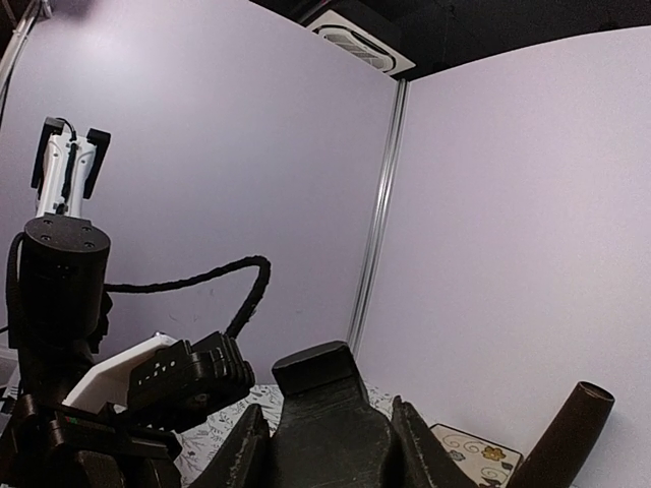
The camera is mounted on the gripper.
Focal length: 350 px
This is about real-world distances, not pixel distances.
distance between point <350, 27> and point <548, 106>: 202.9 cm
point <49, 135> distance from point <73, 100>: 35.6 cm
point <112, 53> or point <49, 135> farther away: point <112, 53>
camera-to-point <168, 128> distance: 67.2 cm
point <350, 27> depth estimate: 219.6 cm
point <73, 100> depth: 54.5 cm
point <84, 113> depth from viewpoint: 56.5 cm
